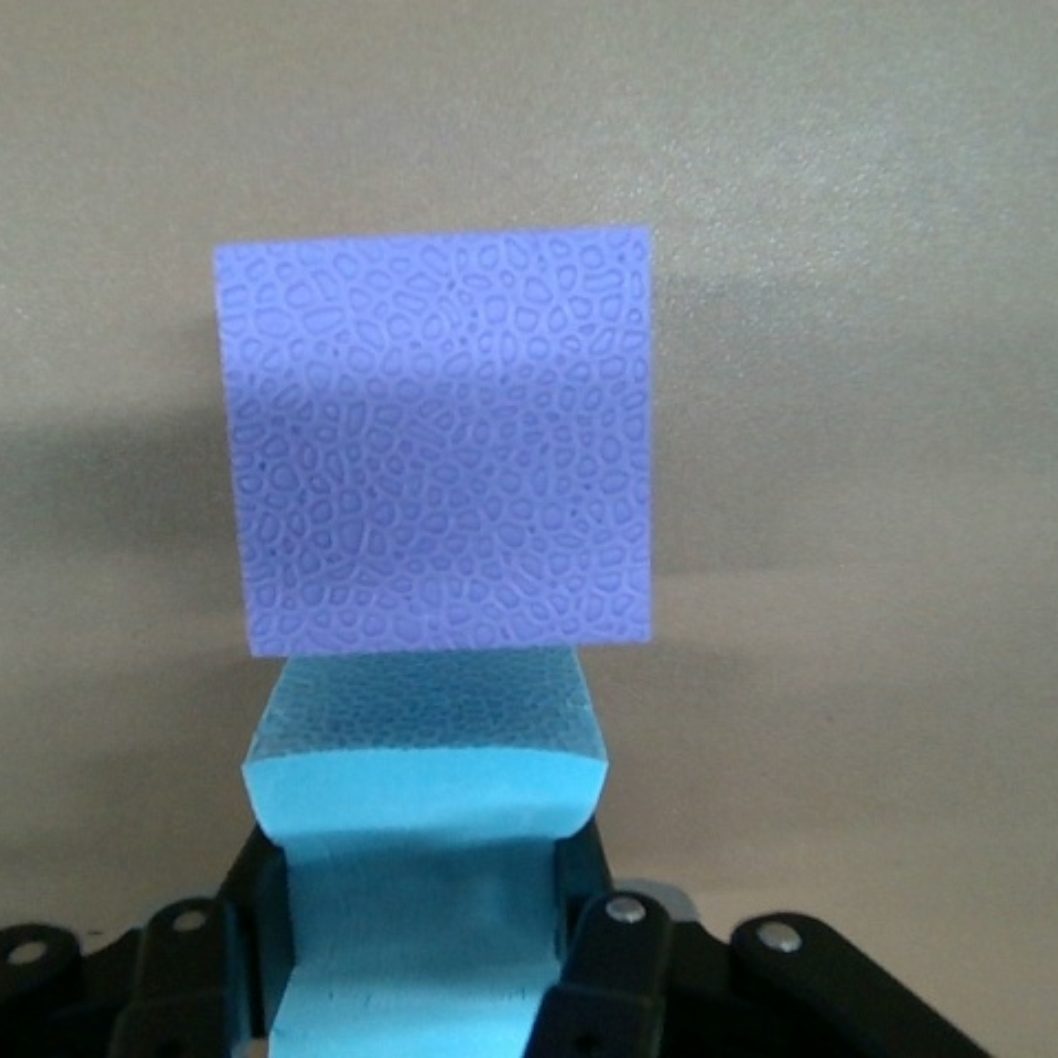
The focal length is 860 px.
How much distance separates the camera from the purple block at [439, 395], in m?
Approx. 0.117 meters.
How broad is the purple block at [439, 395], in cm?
Approx. 5.8 centimeters.
